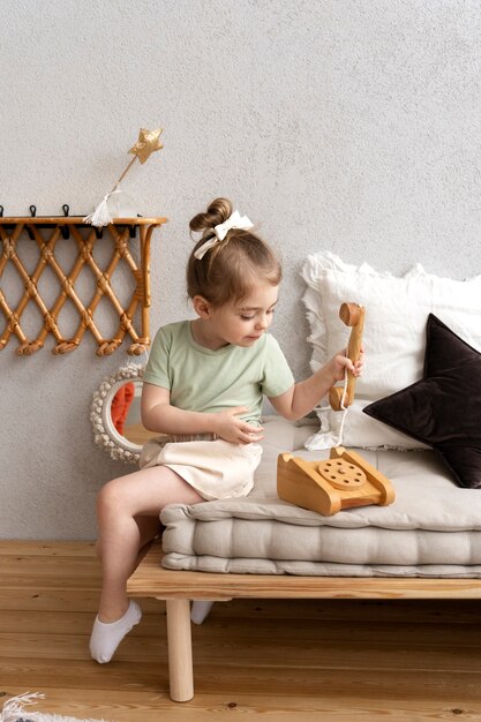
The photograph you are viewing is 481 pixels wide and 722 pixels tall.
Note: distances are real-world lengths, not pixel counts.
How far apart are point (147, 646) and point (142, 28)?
1.77 m

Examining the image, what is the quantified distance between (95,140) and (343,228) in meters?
0.82

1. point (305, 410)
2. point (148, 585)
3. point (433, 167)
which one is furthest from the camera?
point (433, 167)

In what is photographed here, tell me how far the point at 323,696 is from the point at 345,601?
50 cm

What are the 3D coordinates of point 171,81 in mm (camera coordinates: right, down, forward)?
(-211, -853, 2459)

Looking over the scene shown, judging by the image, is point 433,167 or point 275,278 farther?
point 433,167

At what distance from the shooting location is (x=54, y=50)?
2484mm

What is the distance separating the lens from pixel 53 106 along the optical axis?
2.50 m

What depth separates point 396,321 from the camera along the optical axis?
2.31m

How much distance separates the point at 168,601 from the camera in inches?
68.5

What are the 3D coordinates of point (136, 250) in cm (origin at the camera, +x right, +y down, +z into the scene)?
(-33, -35, 254)

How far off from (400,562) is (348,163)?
1264mm

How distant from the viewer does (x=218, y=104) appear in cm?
245

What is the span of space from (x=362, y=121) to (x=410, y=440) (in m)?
0.96

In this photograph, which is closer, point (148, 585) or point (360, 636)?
point (148, 585)

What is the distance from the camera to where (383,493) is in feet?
5.76

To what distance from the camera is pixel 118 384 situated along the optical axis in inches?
100

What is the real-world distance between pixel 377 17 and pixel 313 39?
197 mm

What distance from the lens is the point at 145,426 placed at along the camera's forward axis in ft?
6.52

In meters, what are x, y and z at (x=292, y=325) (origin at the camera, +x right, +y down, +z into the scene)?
(0.16, -0.11, 2.54)

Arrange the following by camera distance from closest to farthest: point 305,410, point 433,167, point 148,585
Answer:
point 148,585 → point 305,410 → point 433,167

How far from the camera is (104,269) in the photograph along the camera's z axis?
2553 mm

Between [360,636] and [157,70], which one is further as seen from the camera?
[157,70]
